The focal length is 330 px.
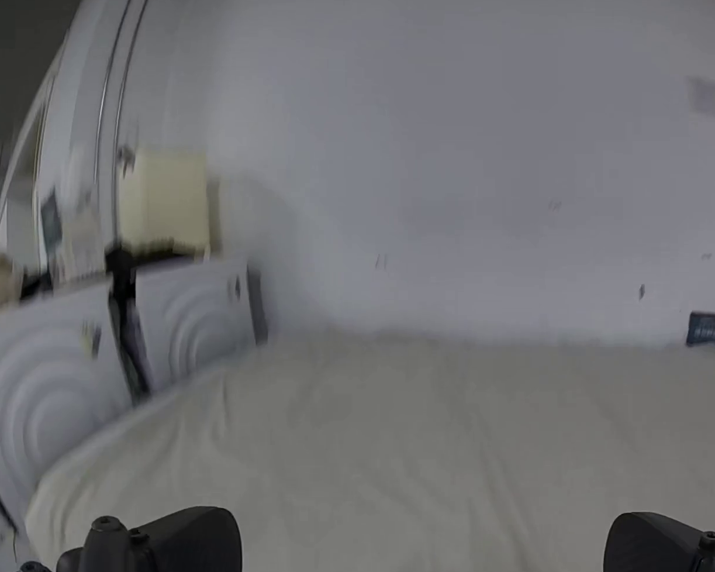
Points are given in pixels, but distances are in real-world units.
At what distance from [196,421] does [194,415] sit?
0.035 metres

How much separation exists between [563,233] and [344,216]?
0.823 m

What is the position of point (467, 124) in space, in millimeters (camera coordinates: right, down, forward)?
(360, -597, 1080)

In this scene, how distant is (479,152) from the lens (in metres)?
1.077

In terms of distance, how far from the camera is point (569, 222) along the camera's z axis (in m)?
0.965

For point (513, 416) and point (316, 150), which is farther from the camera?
point (316, 150)

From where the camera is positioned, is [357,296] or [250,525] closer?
[250,525]

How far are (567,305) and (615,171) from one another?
20.16 inches

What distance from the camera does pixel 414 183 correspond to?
47.12 inches

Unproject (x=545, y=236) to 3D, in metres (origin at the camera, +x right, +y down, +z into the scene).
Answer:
(0.626, -0.191, 1.008)

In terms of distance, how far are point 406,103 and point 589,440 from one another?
1235mm

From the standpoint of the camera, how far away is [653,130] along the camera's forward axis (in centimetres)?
77.2

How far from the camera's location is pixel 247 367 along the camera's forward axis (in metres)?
0.927

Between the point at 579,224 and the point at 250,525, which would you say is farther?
the point at 579,224

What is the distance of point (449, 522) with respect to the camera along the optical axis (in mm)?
317

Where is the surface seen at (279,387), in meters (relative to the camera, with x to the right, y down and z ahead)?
(-0.193, 0.235, 0.769)

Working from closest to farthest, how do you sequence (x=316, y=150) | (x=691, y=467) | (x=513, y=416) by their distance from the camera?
(x=691, y=467), (x=513, y=416), (x=316, y=150)

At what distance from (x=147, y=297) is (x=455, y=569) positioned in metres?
1.101

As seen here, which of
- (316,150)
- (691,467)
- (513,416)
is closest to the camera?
(691,467)

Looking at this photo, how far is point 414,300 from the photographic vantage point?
1.250 meters

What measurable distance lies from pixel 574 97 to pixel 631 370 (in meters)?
0.934

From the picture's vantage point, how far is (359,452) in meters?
0.488

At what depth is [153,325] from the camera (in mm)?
990
